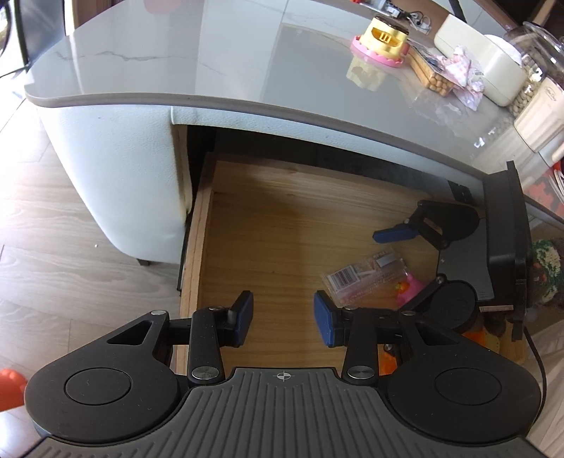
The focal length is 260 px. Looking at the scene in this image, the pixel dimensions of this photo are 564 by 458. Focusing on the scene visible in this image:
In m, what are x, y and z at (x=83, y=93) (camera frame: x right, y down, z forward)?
(-0.104, -0.074, 0.095)

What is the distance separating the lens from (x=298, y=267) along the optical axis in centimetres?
25.9

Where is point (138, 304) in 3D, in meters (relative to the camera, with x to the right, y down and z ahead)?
(-0.244, 0.122, 0.395)

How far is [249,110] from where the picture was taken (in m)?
0.118

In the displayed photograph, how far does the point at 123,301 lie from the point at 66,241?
0.182 m

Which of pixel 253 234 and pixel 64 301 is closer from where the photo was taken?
pixel 253 234

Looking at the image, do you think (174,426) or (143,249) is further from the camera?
(143,249)

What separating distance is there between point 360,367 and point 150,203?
186 mm

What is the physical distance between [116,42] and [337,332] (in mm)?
226

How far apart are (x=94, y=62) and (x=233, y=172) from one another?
0.493 feet

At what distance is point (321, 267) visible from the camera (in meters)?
0.264

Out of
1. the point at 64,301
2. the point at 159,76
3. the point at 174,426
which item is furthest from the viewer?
the point at 64,301

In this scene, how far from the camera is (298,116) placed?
4.79 inches

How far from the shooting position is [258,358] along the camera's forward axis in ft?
0.720

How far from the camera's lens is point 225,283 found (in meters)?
0.236

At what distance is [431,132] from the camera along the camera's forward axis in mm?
149

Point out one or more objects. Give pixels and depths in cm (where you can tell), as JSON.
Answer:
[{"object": "yellow-and-pink toy", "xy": [381, 41], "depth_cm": 18.2}, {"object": "biscuit pack", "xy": [430, 70], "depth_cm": 18.2}, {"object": "open wooden drawer", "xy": [197, 247], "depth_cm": 17.7}, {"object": "clear plastic packet", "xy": [363, 275]}, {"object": "small pink toy", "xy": [409, 287], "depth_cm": 26.6}, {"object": "white box", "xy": [483, 74]}]

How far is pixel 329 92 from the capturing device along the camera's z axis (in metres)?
0.136
